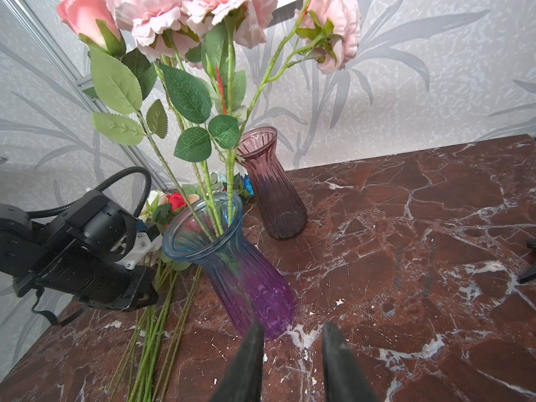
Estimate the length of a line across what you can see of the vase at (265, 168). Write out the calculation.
Actual size ≈ 22.3 cm
Edges: (251, 130), (291, 237)
Size in the image = √((291 − 251)² + (237 − 130)²) = 114 px
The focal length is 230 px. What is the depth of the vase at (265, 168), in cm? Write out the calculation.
Distance = focal length × actual size / size in the image = 230 × 22.3 / 114 = 45.0 cm
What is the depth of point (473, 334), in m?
0.29
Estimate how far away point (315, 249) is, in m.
0.47
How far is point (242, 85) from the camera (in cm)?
23.3
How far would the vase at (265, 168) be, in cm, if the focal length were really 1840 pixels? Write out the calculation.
Distance = focal length × actual size / size in the image = 1840 × 22.3 / 114 = 359.9 cm
